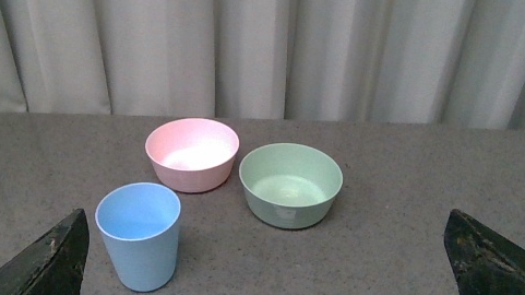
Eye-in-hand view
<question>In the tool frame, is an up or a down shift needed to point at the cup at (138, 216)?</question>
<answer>down</answer>
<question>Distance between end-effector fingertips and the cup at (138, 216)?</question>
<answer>about 0.363 metres</answer>
